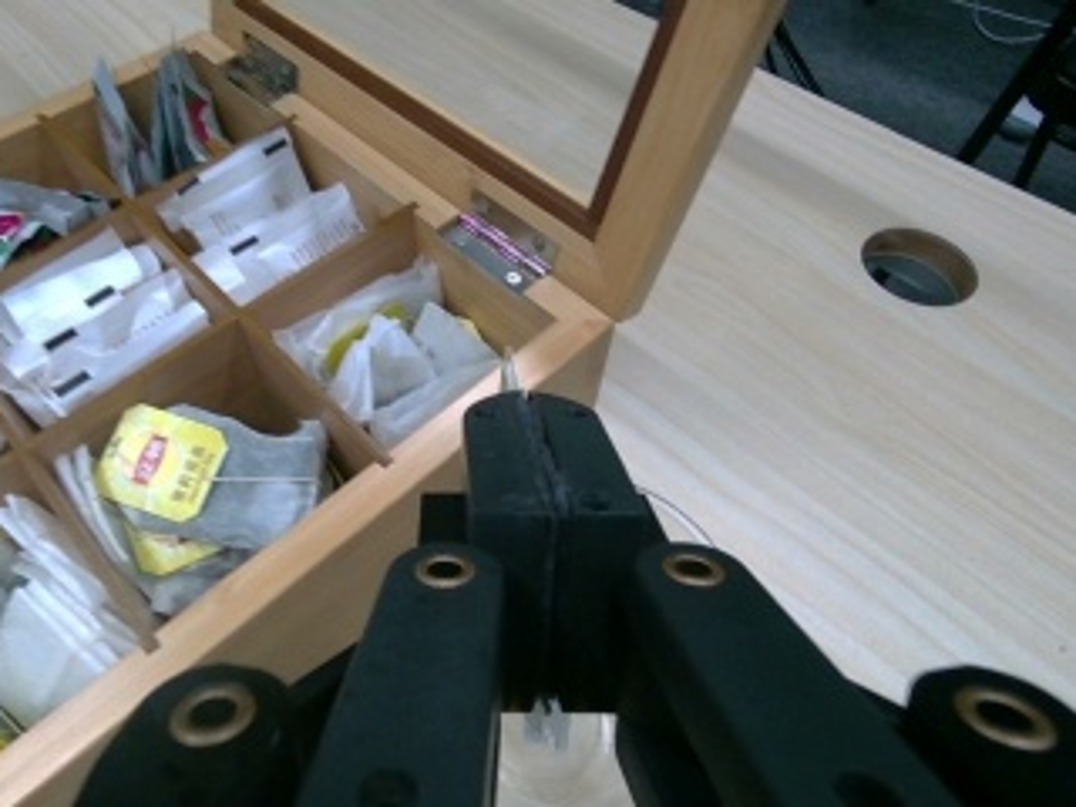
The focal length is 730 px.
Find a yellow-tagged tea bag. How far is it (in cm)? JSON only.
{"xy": [166, 448], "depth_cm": 20.7}
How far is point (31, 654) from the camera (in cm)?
18.1
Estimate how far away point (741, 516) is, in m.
0.26
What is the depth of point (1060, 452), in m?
0.28
